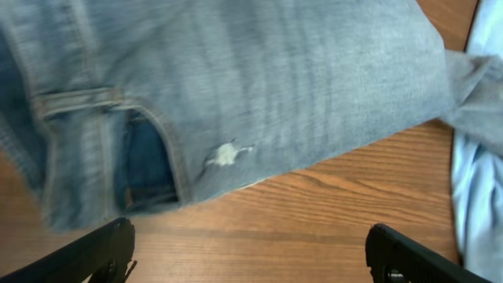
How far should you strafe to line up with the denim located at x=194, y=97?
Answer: left 0.049 meters
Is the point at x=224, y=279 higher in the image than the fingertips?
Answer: no
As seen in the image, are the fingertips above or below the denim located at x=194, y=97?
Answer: below
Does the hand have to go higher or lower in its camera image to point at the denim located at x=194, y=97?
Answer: up
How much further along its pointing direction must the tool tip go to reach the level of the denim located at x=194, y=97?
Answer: 0.143 meters
